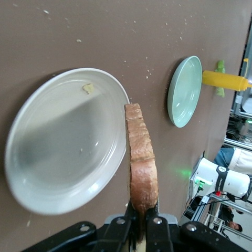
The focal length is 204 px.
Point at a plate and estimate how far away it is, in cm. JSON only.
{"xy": [65, 136], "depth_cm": 26.2}
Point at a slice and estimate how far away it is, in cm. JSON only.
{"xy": [140, 163], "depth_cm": 13.6}
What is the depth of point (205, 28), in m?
0.625
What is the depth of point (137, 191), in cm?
12.8
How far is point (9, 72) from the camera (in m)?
0.202
